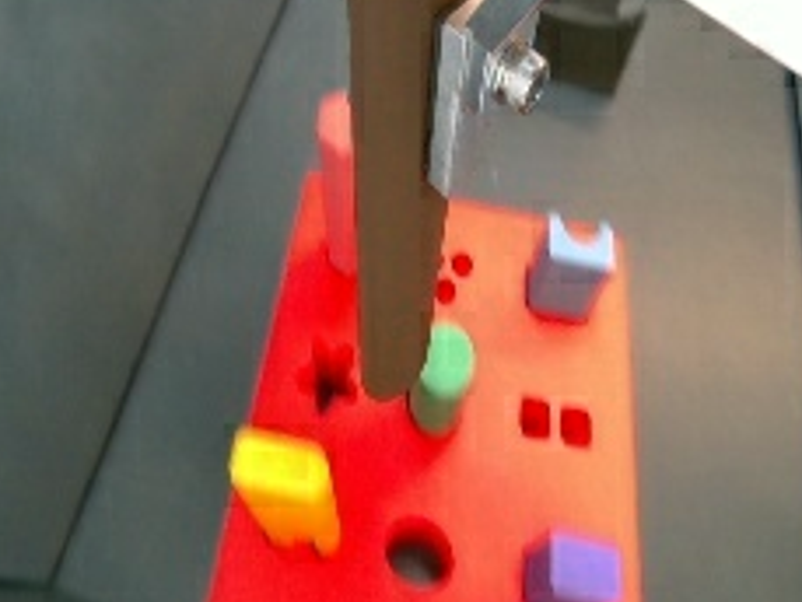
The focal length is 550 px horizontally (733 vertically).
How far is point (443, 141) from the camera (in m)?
0.127
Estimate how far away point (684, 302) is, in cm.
42.4
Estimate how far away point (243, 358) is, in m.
0.399
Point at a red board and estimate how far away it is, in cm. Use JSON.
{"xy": [544, 439], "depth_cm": 33.0}
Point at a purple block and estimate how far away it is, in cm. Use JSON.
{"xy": [569, 579], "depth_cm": 25.2}
